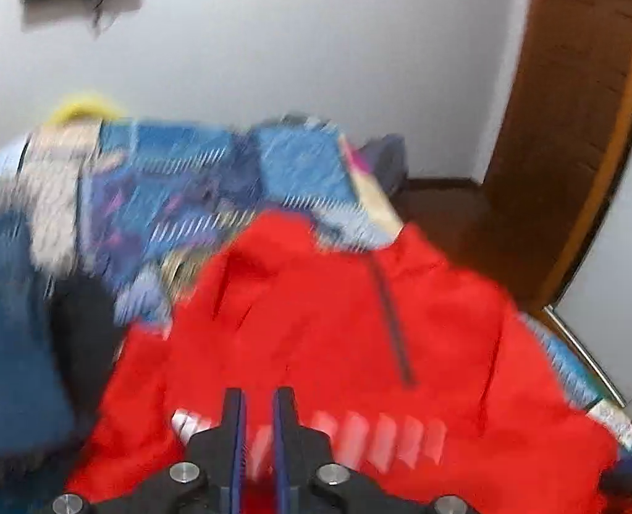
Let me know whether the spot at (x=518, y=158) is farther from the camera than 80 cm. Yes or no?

yes

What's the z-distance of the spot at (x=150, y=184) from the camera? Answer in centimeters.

around 47.5 cm

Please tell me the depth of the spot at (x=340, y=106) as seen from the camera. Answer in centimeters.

around 156.0 cm

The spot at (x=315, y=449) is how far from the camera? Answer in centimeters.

around 8.8 cm

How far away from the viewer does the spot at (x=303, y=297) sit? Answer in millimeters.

around 320 mm

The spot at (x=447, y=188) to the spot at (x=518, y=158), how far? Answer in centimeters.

around 47.8 cm

